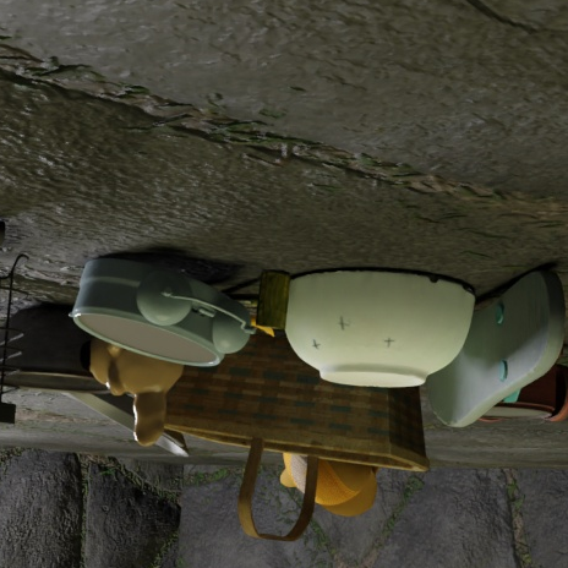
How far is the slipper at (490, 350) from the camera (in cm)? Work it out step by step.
Edges: (555, 272), (450, 427)
Real size across the line of sight ≈ 14.8 cm
Apparent size = √((555 - 450)² + (427 - 272)²) = 187 px
Focal length ≈ 1120 px
Distance = focal length × real size / apparent size = 1120 × 14.8 / 187 = 88.6 cm
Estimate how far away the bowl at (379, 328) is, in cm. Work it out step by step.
Edges: (284, 319), (467, 336)
Real size across the line of sight ≈ 14.3 cm
Apparent size = √((467 - 284)² + (336 - 319)²) = 184 px
Distance = focal length × real size / apparent size = 1120 × 14.3 / 184 = 87.0 cm
